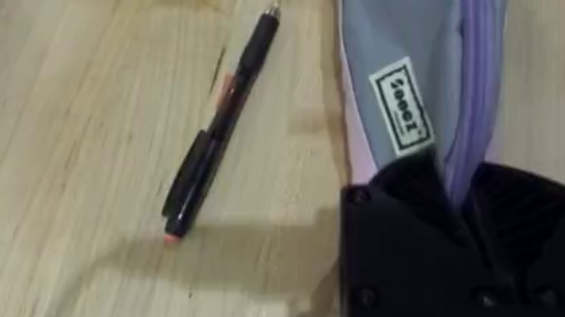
how far is it point (223, 153) to point (367, 112)
Report lengths in cm. Tell me briefly.
Answer:
Roughly 8.1 cm in a straight line.
Depth reading at point (367, 112) in cm? Tell me briefly.
Answer:
Around 21.8 cm.
Please tell me the depth of point (513, 137) as seen from the camera. Report lengths in cm. Tell me briefly.
Answer:
Point (513, 137) sits about 25.4 cm away.
